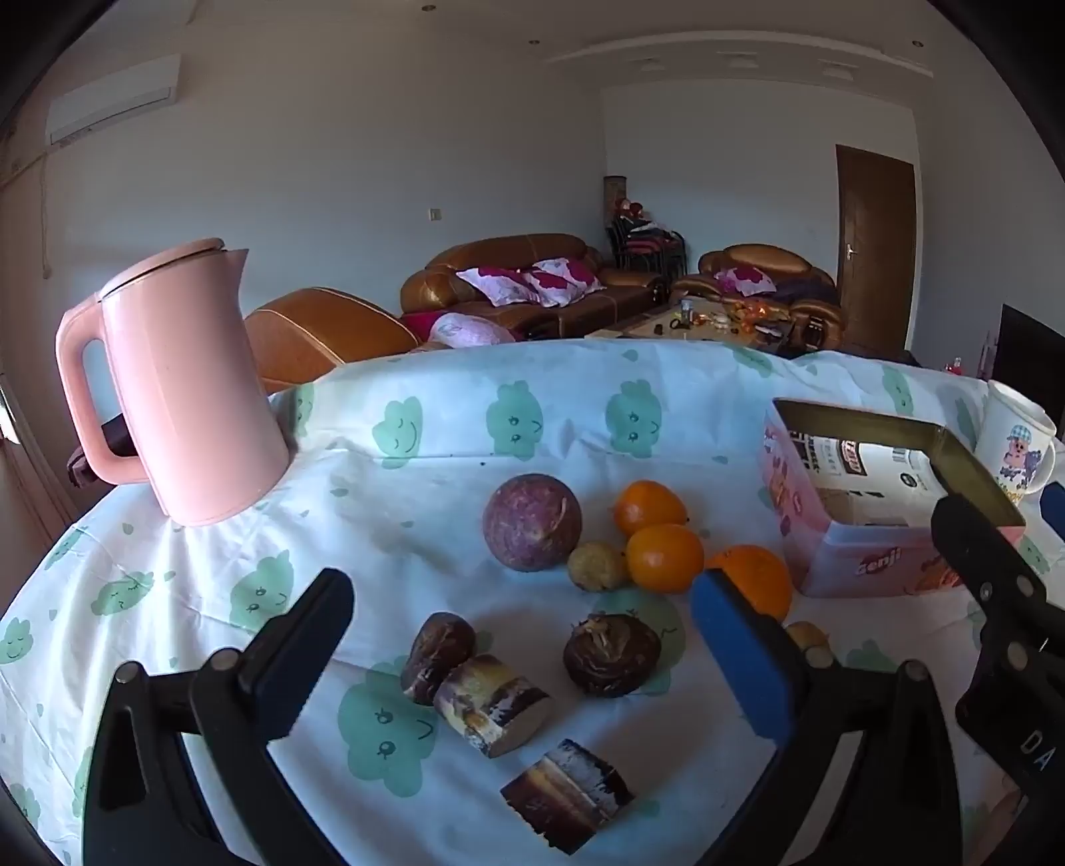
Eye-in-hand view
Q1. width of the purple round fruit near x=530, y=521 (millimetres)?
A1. 49 millimetres.

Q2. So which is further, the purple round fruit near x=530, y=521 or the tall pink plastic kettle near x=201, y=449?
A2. The tall pink plastic kettle.

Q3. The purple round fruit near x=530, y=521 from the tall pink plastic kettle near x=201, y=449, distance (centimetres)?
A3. 26.0 centimetres.

